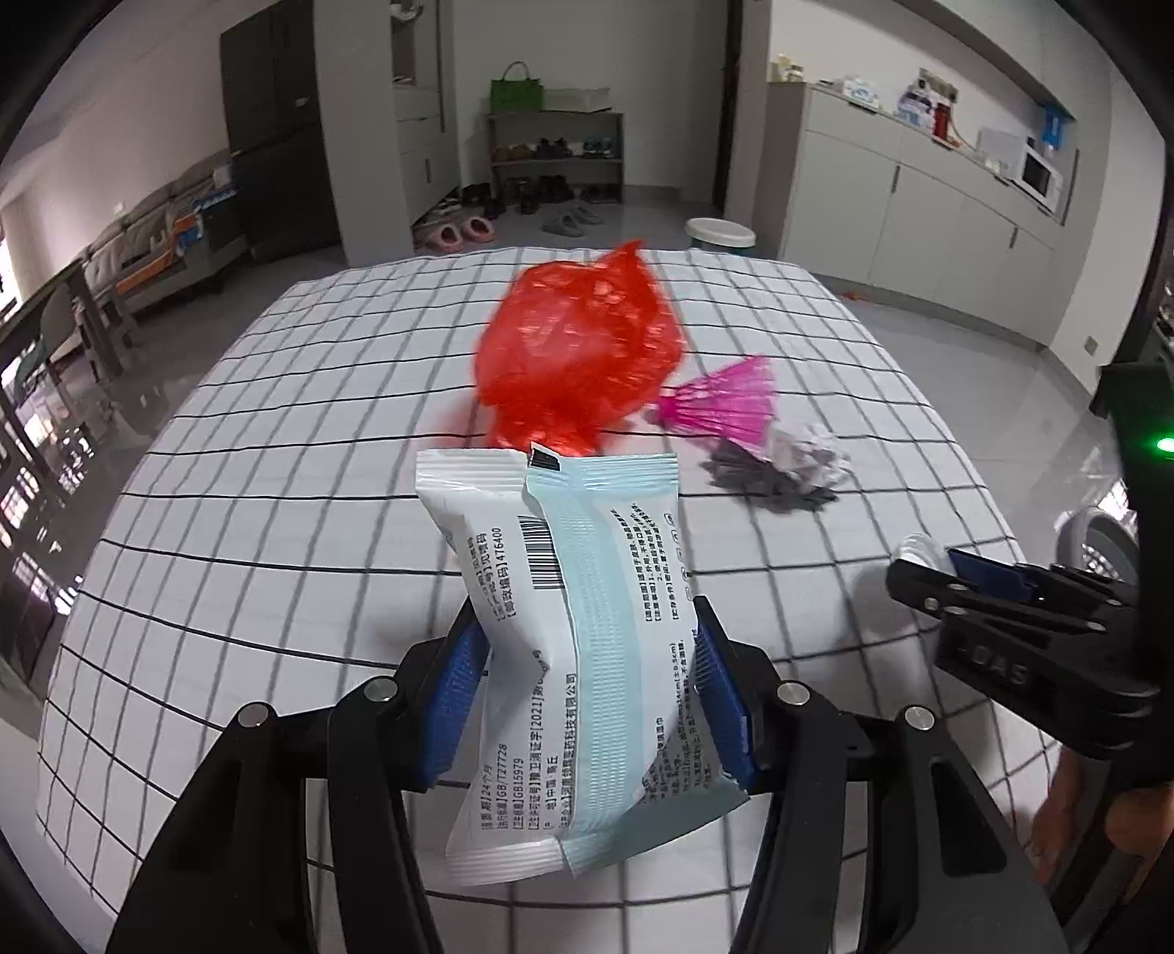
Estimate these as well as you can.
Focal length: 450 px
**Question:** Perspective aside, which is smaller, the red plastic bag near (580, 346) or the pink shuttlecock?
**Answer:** the pink shuttlecock

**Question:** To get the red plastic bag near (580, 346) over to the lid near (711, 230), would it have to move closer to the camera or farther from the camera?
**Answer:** farther

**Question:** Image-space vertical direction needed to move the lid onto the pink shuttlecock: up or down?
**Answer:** down

